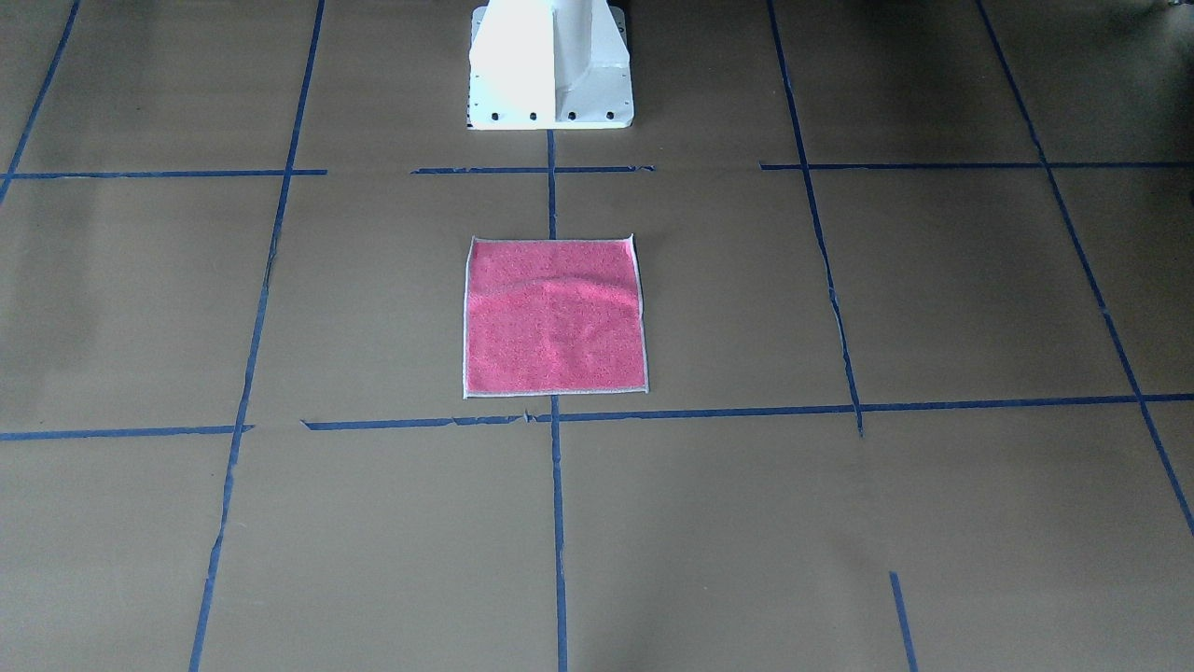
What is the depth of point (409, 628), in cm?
72.8
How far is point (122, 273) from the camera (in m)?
0.890
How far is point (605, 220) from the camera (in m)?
0.964
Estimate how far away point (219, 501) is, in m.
0.778
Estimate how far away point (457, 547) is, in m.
0.768
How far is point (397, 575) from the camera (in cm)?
75.1
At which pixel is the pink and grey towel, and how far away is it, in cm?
(542, 316), 88.8 cm
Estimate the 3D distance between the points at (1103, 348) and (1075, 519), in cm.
26.6
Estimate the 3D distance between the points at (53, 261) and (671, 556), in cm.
92.5
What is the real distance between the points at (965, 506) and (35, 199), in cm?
134.4
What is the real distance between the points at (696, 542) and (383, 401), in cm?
43.4
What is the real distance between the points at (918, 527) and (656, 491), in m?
0.326
